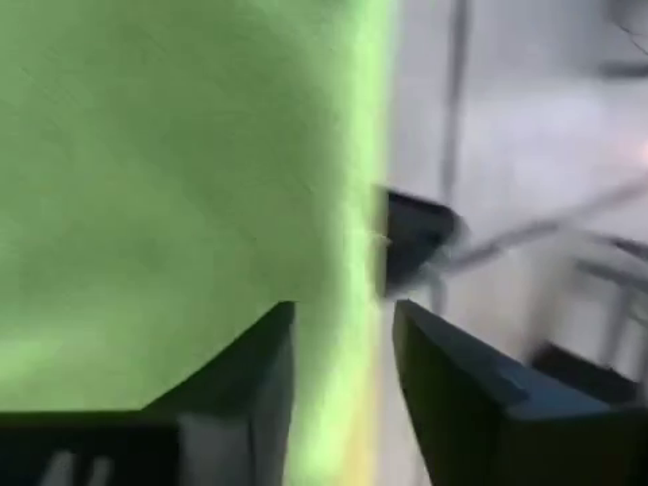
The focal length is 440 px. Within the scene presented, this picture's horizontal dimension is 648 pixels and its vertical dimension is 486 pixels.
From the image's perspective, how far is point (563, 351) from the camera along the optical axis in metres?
2.91

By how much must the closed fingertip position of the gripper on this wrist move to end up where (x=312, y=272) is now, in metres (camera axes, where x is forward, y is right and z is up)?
(0.058, -0.010, 0.008)

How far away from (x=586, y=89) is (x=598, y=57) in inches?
6.98

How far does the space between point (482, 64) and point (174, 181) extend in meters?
1.95

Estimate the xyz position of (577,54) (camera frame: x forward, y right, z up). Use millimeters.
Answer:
(2255, 1273, 951)

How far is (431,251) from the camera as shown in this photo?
0.21 m

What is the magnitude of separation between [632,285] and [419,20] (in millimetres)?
2484

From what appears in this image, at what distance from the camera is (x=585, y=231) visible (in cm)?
290.4

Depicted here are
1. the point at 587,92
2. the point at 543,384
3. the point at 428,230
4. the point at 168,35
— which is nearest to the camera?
the point at 543,384

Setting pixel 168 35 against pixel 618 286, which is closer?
pixel 168 35

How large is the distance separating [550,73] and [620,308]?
67.52 inches

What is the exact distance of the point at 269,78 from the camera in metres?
0.15

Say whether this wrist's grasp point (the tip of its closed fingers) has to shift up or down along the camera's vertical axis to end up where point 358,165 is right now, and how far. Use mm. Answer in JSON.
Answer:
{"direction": "up", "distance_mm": 49}

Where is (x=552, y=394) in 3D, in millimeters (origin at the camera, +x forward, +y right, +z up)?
(63, 32, -21)

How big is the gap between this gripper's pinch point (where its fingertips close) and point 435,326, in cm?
2.7

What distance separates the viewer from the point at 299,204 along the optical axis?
0.16m

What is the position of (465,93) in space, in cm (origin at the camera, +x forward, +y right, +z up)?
(180.5, 57.0, 60.7)

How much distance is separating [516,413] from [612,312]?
3.48 m

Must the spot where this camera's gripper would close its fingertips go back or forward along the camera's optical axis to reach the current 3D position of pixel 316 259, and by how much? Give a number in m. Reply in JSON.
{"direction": "forward", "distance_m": 0.058}

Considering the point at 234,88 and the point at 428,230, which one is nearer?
the point at 234,88

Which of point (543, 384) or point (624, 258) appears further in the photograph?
point (624, 258)

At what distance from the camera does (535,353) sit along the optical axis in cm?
295.8

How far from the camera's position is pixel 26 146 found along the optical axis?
0.13 metres

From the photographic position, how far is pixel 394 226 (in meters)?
0.21

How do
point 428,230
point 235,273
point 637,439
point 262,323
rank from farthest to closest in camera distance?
point 428,230 → point 235,273 → point 262,323 → point 637,439

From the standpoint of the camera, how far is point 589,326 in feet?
9.76

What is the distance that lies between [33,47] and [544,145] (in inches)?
100.03
